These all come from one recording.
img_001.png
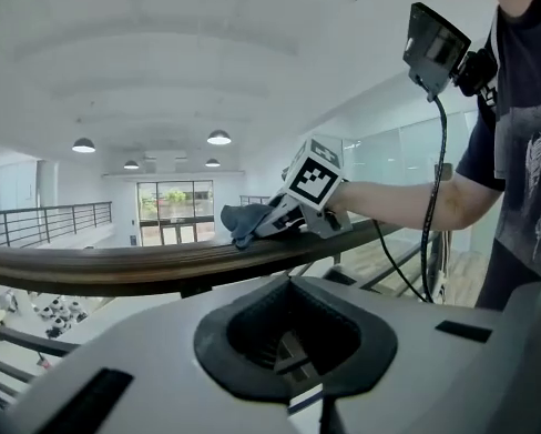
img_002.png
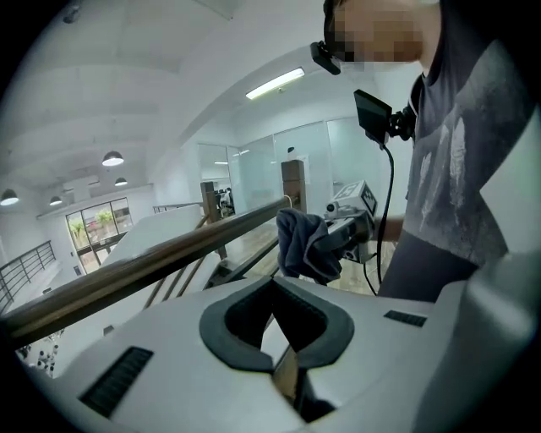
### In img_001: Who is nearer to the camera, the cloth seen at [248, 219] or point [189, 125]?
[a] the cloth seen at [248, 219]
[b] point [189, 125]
a

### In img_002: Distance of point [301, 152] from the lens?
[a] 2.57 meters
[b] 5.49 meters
a

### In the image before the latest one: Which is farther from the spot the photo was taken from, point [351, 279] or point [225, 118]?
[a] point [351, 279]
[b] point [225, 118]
b

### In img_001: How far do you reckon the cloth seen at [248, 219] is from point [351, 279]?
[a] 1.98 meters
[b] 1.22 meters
a

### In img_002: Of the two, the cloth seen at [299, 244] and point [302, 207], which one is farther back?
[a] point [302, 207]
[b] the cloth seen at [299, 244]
a

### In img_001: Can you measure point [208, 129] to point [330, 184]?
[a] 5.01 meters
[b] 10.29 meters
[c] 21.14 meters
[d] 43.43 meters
a

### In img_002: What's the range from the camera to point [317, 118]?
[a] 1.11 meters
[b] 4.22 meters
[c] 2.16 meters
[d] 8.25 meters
c

